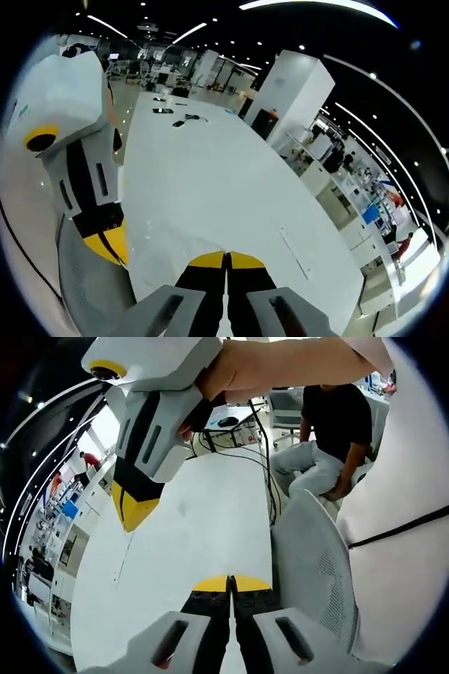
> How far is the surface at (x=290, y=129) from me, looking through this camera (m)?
Approximately 2.81 meters.
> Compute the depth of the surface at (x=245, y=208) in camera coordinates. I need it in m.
Approximately 0.61 meters.
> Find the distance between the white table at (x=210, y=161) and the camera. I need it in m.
Approximately 0.74 meters.
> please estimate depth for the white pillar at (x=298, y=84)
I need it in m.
Approximately 2.16 meters.
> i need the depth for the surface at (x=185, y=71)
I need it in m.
Approximately 5.13 meters.
